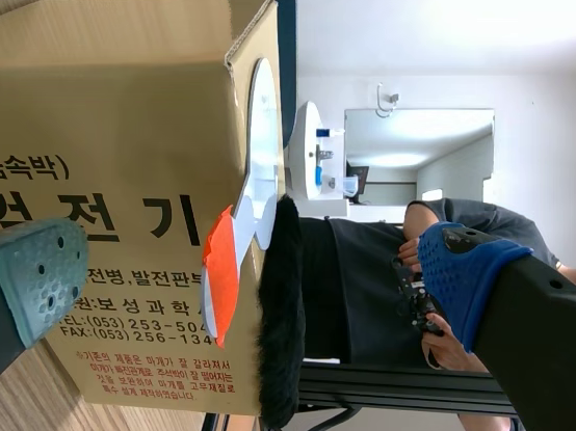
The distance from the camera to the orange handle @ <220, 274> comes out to 0.09 metres.
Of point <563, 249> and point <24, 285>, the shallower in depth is point <24, 285>.
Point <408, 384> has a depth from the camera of 0.80 metres.
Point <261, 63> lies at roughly 0.13 metres from the camera.
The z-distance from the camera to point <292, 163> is 2.29 metres.
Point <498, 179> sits 2.45 metres from the camera.
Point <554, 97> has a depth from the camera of 2.42 metres.
